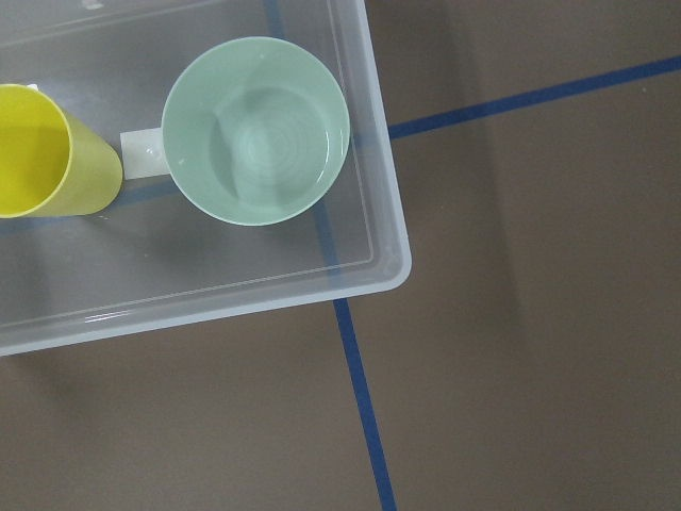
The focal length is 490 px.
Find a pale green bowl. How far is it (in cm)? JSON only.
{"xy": [256, 122], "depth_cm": 34.9}
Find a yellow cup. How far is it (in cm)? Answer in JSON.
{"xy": [44, 164], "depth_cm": 34.3}
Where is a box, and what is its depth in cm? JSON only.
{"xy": [147, 263], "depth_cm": 35.1}
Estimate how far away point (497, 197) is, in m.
0.35
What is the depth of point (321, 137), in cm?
34.6
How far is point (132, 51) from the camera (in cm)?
35.3
